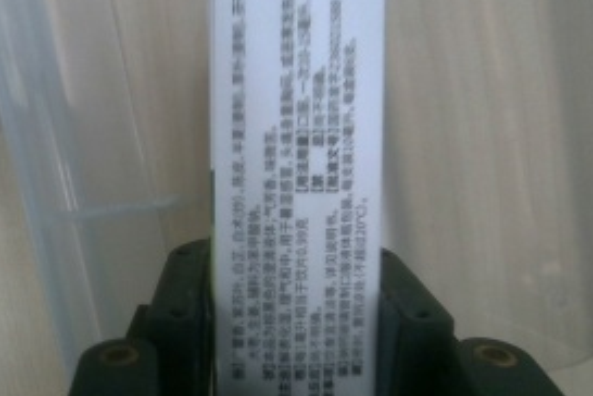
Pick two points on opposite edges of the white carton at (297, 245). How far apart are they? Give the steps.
Real size ≈ 2.9 cm
Endpoints: (213, 245), (381, 245)
Apparent size = 381 - 213 = 168 px
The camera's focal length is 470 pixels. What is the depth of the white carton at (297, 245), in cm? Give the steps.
Depth = focal length · real size / apparent size = 470 · 2.9 / 168 = 8.1 cm
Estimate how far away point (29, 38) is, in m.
0.170
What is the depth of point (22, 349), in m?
0.185
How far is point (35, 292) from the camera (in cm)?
18.2
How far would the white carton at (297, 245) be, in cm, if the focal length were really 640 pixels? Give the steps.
Depth = focal length · real size / apparent size = 640 · 2.9 / 168 = 11.0 cm
